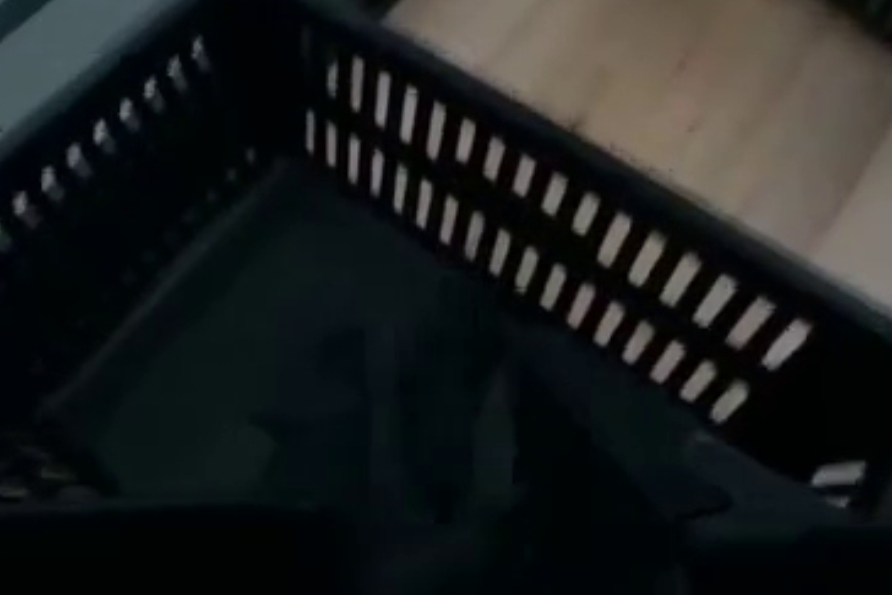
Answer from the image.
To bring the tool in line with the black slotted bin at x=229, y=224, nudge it left.
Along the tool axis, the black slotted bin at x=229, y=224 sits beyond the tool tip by 8.7 cm.
